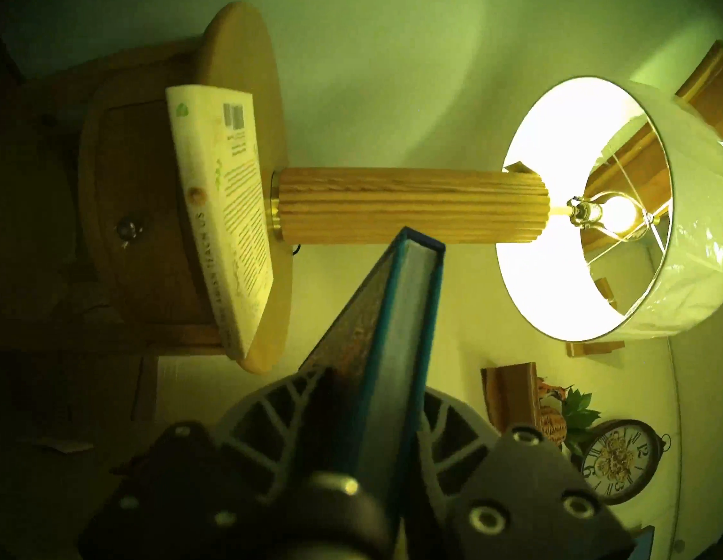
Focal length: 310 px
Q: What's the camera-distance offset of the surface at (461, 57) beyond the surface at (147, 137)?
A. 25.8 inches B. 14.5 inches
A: B
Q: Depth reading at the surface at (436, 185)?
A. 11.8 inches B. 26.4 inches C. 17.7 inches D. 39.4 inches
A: C
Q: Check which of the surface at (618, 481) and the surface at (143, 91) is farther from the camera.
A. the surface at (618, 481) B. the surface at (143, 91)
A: A
